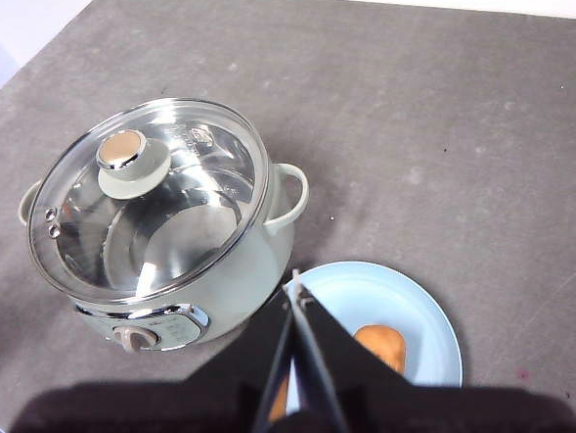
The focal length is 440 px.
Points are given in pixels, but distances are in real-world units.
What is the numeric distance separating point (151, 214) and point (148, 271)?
0.07 meters

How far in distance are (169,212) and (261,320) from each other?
0.46m

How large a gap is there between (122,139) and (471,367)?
380 mm

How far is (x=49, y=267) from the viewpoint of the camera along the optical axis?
409 millimetres

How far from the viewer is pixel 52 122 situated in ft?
2.42

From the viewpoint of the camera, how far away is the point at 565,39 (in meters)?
0.61

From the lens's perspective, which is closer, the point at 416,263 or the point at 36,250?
the point at 36,250

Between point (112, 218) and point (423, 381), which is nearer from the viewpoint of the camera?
point (423, 381)

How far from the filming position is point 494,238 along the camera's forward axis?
47.6cm

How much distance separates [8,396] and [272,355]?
53.1 cm

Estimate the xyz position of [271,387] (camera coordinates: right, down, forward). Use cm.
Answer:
(-0.3, 3.3, 8.7)

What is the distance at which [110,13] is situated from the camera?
0.90m

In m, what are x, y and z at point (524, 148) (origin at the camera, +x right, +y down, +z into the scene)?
(0.285, -0.082, 0.529)

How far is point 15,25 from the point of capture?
3.859 feet

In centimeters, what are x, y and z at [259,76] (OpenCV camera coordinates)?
(-4.5, -22.2, 70.1)

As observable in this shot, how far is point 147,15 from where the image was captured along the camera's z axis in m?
0.87

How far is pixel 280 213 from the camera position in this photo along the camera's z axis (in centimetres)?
42.1

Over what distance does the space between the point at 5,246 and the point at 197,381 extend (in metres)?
0.65

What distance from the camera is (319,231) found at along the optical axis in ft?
1.73

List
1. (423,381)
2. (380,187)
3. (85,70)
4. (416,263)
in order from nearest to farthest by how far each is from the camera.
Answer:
(423,381) < (416,263) < (380,187) < (85,70)

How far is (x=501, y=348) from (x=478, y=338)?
0.068 feet

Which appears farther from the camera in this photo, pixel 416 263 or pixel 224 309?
pixel 416 263

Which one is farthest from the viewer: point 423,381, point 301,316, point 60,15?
point 60,15
